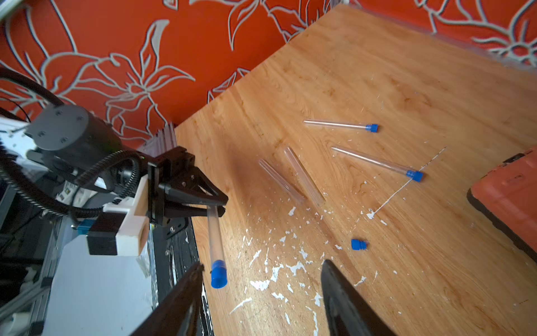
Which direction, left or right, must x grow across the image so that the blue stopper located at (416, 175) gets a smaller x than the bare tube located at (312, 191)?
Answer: left
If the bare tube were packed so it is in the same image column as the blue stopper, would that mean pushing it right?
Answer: yes
